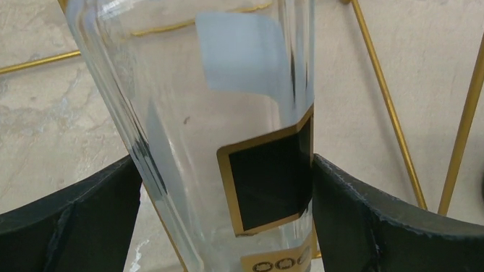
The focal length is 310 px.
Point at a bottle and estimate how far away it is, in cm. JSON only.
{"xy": [189, 13], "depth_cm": 8.0}
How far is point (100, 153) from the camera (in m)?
0.243
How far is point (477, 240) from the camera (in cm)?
4.3
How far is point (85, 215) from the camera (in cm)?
9.1
